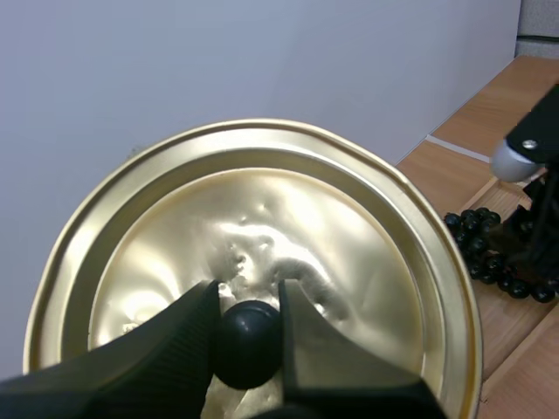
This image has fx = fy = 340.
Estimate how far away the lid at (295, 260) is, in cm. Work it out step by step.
True size ≈ 15.8 cm
Edge pixels: (59, 235), (468, 279)
Size in the image = √((468 − 59)² + (279 − 235)²) = 411 px
Depth = focal length × true size ÷ size in the image = 340 × 15.8 ÷ 411 = 13.1 cm
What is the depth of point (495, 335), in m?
0.372
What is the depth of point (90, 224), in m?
0.133
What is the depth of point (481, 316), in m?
0.389
